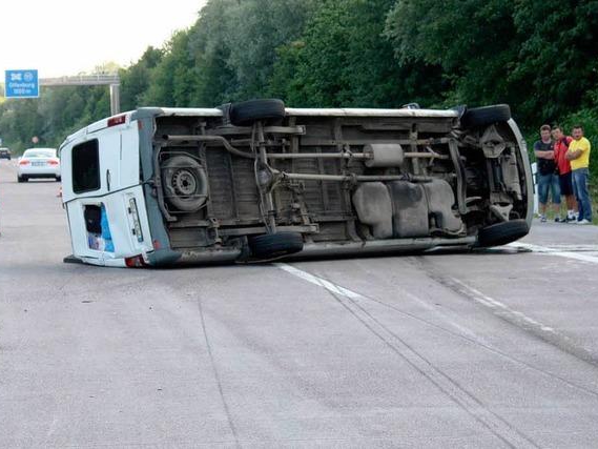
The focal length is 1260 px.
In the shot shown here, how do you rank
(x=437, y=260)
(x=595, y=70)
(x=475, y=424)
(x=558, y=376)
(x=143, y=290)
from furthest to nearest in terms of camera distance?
1. (x=595, y=70)
2. (x=437, y=260)
3. (x=143, y=290)
4. (x=558, y=376)
5. (x=475, y=424)

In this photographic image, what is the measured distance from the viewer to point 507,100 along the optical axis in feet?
141

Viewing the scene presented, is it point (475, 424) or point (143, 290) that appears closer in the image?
point (475, 424)

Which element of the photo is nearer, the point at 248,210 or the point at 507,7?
the point at 248,210

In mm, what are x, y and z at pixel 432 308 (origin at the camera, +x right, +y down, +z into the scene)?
(1118, 704, 10556)

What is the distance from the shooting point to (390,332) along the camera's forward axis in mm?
9348

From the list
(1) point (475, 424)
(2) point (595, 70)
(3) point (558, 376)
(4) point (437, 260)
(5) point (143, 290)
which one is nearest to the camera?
(1) point (475, 424)

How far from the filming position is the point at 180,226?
14.0 meters

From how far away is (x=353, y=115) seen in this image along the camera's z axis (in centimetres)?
1486

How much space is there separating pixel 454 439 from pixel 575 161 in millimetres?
15958

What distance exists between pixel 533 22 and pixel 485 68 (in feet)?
13.9

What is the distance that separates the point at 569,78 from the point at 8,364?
3213 centimetres

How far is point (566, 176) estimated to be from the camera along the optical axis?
21.9 meters

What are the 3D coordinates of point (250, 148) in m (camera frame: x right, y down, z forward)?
(-0.55, -0.86, 14.35)

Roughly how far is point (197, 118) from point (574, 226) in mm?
8525

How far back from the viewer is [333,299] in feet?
36.8

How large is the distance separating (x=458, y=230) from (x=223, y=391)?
8234mm

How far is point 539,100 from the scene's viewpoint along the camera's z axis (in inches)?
1604

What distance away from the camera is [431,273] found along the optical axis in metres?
13.0

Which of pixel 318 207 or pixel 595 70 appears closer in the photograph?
pixel 318 207

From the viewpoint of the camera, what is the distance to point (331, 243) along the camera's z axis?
1444 cm

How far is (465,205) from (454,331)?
614 cm

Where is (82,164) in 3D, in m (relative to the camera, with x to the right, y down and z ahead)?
(-2.60, -0.72, 15.19)
